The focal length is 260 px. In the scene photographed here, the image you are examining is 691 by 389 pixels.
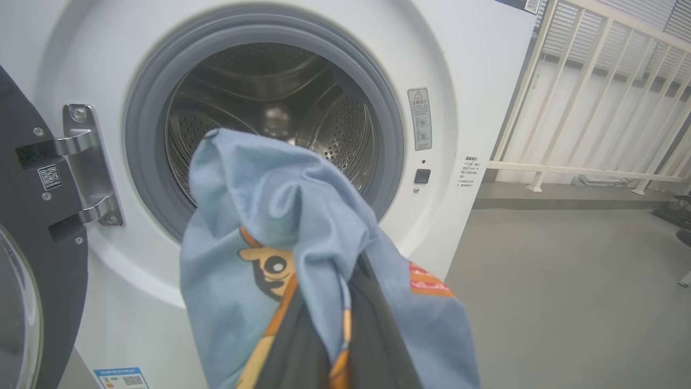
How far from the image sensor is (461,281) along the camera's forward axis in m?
0.90

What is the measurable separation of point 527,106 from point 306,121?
4.314ft

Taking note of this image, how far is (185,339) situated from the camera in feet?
1.32

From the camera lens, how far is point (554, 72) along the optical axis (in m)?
1.27

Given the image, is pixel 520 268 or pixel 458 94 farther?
pixel 520 268

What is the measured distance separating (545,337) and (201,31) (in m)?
1.01

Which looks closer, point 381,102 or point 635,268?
point 381,102

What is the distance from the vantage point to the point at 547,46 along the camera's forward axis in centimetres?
119.6

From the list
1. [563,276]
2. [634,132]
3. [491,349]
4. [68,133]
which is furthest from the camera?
[634,132]

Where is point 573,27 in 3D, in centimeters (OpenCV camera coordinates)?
(103.8, -83.5, 114.0)

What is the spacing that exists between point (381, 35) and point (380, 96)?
2.54 inches

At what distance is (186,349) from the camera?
414mm

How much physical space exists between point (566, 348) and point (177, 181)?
3.301ft

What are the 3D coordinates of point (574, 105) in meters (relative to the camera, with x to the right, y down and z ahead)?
(1.205, -0.549, 1.342)

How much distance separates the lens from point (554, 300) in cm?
86.9

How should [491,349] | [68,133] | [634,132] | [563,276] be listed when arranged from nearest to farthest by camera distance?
[68,133] < [491,349] < [563,276] < [634,132]

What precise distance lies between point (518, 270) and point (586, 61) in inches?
44.28

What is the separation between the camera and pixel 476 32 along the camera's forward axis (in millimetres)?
295

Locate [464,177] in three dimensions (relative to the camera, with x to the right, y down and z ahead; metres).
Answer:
(0.173, -0.046, 0.387)

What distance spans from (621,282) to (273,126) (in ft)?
4.57

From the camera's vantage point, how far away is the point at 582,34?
1.17 m

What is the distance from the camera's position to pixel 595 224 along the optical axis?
4.540 feet

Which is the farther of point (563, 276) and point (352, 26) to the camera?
point (563, 276)
